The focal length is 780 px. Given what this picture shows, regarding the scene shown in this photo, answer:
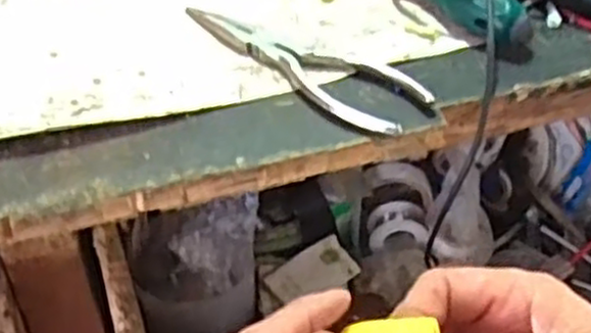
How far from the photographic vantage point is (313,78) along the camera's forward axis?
0.415m

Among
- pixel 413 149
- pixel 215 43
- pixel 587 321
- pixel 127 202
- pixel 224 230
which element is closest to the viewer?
pixel 587 321

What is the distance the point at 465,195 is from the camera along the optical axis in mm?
535

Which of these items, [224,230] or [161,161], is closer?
[161,161]

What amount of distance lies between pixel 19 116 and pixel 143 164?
70mm

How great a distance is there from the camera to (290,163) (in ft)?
1.246

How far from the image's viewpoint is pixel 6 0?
1.535 feet

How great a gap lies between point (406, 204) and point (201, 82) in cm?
21.1

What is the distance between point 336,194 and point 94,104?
0.192 metres

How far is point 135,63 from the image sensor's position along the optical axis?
1.394 ft

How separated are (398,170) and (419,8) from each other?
12.6cm

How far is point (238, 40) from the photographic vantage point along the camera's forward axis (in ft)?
1.430

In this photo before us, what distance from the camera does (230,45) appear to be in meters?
0.436

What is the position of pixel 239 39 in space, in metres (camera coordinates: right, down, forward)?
(-0.031, -0.071, 0.436)

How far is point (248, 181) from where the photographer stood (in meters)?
0.376

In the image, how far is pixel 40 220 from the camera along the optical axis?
0.348 meters

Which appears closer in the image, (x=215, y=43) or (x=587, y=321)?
(x=587, y=321)

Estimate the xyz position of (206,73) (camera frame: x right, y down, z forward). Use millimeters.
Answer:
(-48, -50, 419)

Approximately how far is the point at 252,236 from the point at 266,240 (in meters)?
0.028

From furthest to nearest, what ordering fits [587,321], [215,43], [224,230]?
[224,230]
[215,43]
[587,321]

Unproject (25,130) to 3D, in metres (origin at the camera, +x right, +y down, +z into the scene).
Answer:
(-0.130, -0.018, 0.379)

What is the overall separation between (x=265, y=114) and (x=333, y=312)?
0.399 ft
